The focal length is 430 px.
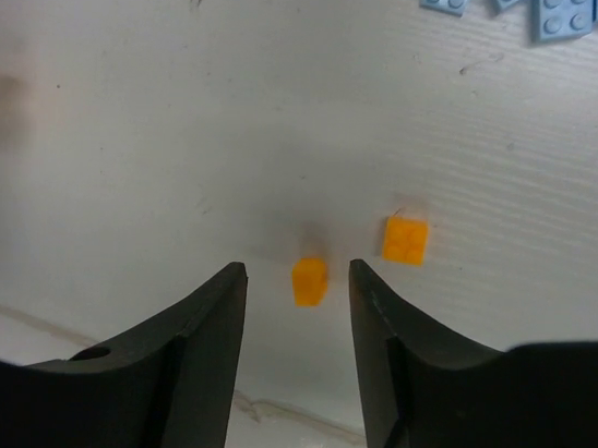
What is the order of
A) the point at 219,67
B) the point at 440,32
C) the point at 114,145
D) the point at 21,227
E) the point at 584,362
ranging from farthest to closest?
the point at 21,227 > the point at 114,145 > the point at 219,67 > the point at 440,32 > the point at 584,362

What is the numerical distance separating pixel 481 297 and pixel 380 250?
45 mm

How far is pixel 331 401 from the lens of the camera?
0.206m

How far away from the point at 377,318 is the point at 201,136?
128 mm

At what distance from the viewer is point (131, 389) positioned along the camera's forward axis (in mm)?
56

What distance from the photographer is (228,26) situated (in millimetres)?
174

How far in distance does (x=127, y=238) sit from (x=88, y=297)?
0.043m

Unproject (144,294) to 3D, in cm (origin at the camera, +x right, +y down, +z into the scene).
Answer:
(-7.7, 3.5, 21.8)

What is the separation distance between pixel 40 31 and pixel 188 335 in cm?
18.4

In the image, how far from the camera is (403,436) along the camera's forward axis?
0.061m

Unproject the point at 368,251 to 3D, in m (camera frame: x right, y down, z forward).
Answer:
(0.029, 0.011, 0.183)

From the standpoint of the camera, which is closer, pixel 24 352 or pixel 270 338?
pixel 270 338

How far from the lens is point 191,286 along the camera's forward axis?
8.25 inches

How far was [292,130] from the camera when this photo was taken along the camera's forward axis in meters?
0.178

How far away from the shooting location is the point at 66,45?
19.5 cm

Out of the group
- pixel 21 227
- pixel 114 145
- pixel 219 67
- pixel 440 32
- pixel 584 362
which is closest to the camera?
pixel 584 362

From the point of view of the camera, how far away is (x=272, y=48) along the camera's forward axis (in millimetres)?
172

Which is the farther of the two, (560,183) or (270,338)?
(270,338)

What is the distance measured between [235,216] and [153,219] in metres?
0.042

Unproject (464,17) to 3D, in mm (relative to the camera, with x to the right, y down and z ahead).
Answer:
(60, -75, 152)

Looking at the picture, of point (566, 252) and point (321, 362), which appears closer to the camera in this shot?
point (566, 252)

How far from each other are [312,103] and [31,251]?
0.555ft

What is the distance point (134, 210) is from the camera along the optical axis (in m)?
0.207
